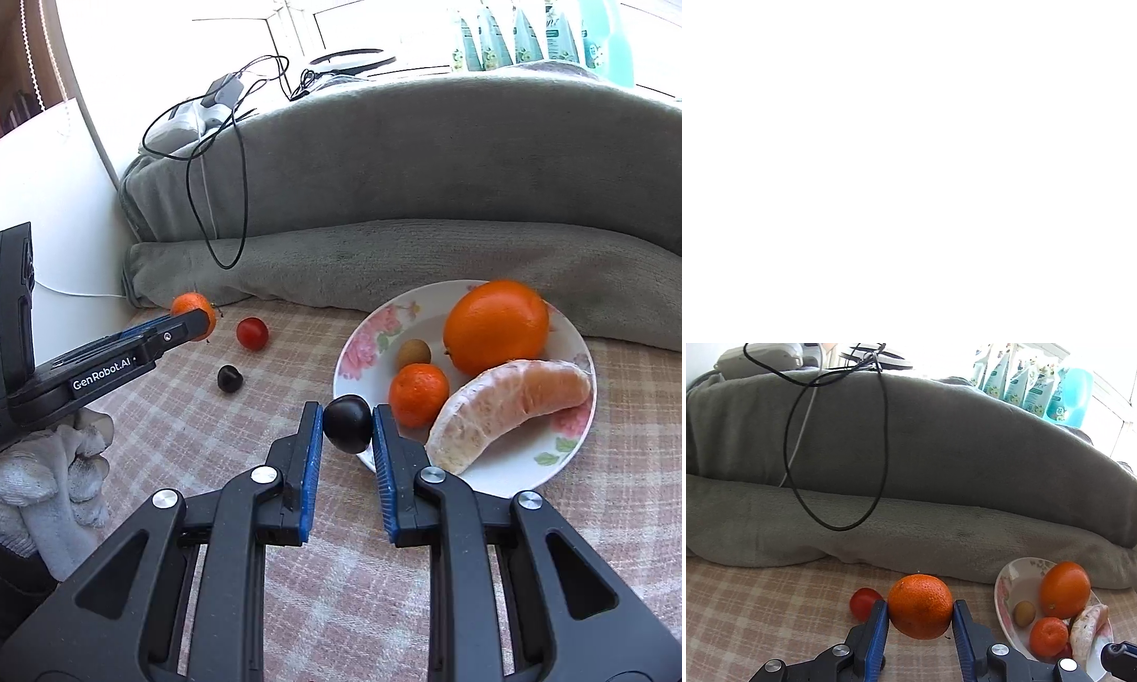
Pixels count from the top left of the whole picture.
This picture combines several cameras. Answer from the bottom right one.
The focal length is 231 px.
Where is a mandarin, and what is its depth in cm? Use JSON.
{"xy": [920, 606], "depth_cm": 10.7}
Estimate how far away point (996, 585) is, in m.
0.226
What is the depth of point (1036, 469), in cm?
23.6
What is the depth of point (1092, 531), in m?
0.301
